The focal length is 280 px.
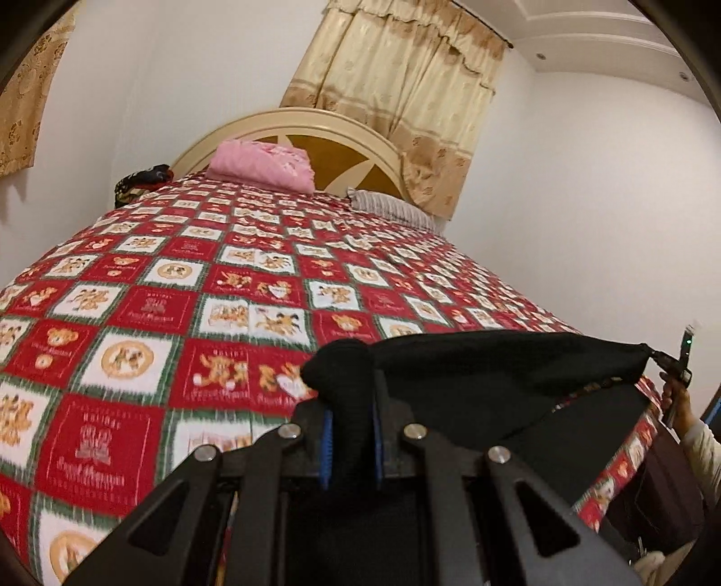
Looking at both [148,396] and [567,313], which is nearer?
[148,396]

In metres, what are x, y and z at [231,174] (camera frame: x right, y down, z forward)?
(-0.578, -0.637, 1.122)

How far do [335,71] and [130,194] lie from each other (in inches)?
56.11

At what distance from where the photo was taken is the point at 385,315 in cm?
43.0

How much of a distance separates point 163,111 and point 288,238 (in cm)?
156.8

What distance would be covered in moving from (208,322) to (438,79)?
7.303 ft

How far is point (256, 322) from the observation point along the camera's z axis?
0.312 m

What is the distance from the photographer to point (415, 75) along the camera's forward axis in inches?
55.69

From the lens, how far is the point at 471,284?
0.850 meters

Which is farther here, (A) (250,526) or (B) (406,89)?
(B) (406,89)

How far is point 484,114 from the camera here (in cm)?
164.9

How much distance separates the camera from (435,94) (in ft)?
5.038

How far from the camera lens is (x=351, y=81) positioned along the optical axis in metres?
1.368

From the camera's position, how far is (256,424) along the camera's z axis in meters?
0.195

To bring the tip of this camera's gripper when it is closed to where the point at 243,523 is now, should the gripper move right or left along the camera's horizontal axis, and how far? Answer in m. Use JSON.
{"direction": "left", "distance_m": 0.021}

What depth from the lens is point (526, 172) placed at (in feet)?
5.783

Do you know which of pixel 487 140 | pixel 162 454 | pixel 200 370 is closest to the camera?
pixel 162 454

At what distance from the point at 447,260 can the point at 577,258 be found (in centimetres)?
115.9

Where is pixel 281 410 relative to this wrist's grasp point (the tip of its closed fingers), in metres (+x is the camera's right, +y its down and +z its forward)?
(-0.060, 0.053, 0.087)

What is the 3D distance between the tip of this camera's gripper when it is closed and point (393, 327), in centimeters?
28.3

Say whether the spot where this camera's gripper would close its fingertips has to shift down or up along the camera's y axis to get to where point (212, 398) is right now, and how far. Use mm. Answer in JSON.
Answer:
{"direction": "down", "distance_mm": 41}

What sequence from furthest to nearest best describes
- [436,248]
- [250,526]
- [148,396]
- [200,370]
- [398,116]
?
[398,116] → [436,248] → [200,370] → [148,396] → [250,526]

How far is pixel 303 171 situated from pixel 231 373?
4.356 feet

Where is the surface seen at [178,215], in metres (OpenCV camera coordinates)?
(-0.430, -0.227, 0.560)

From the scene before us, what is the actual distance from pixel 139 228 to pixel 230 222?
0.244 meters

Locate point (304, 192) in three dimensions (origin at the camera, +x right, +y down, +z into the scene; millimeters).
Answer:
(-242, -580, 1300)
